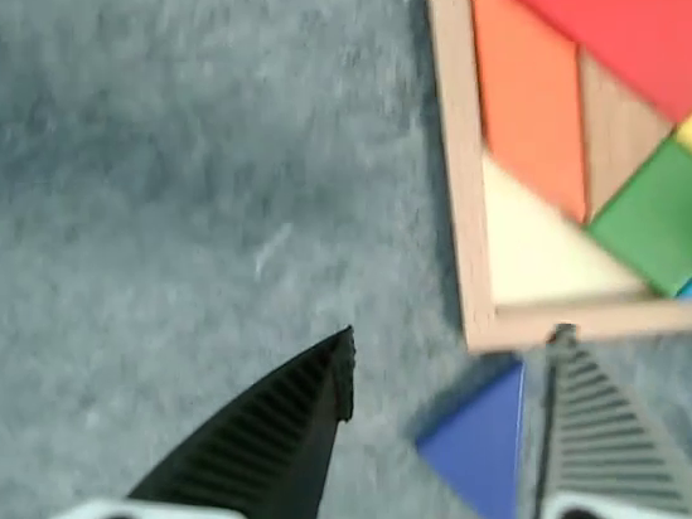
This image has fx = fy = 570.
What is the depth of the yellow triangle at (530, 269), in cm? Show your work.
Physical size ≈ 3.3 cm
Edge pixels: (503, 305), (569, 221)
Size in the image = √((569 − 503)² + (305 − 221)²) = 107 px
Distance from the camera = focal length × physical size / size in the image = 570 × 3.3 / 107 = 17.6 cm
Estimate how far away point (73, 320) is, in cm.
19.1
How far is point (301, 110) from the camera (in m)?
0.171
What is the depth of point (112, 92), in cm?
17.2
